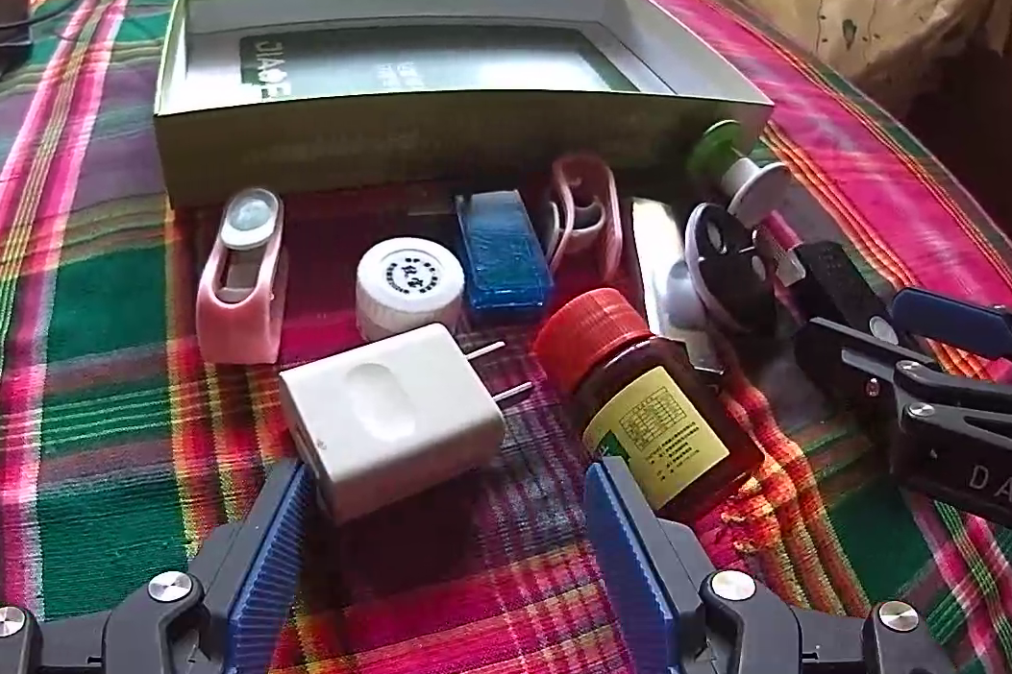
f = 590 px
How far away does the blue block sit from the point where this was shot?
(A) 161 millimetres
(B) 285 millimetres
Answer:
(A) 161 millimetres
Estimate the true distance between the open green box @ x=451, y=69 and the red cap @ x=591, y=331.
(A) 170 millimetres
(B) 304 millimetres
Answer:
(A) 170 millimetres
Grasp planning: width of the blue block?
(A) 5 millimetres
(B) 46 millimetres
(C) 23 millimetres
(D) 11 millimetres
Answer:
(C) 23 millimetres
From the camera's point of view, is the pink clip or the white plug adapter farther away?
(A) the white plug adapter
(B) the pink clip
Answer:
(B) the pink clip
